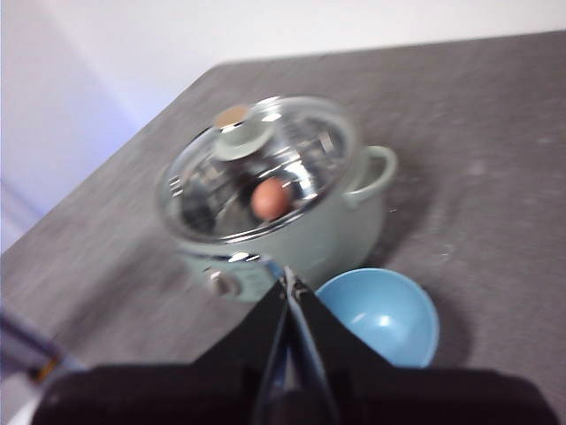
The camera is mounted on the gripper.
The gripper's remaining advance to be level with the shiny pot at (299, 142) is 392 mm.
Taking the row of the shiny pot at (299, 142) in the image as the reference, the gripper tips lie below it.
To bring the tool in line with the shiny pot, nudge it right.
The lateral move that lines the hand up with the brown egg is 23 mm to the left.
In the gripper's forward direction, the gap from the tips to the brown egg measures 333 mm.
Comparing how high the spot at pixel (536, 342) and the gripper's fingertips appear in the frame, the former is lower.
